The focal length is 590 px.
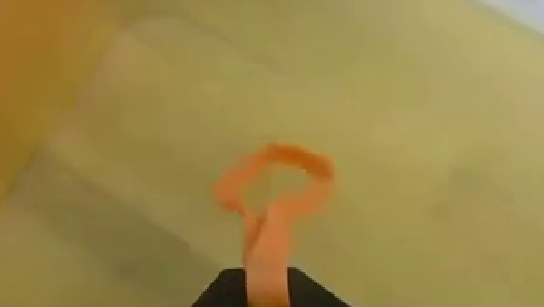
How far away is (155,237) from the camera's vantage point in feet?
0.574

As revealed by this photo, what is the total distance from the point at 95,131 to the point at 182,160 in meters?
0.029

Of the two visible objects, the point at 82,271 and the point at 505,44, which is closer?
the point at 82,271

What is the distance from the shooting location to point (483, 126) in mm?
191

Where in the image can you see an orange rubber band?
(271, 215)

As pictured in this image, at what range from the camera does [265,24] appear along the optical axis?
0.195m

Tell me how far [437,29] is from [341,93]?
0.125 feet

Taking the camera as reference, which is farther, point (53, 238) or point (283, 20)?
point (283, 20)

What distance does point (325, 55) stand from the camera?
194 mm

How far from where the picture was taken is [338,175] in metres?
0.184

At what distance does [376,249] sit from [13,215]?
11.0cm

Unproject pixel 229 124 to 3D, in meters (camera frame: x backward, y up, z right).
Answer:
(-0.186, 0.009, -0.014)

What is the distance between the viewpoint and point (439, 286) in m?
0.177

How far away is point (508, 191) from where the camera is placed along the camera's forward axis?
18.6 centimetres

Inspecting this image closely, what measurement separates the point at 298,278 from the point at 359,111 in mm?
98

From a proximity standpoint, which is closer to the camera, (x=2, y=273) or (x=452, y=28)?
(x=2, y=273)

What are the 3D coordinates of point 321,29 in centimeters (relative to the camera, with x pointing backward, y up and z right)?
(-19.6, 3.9, 1.5)

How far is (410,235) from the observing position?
18.0 cm
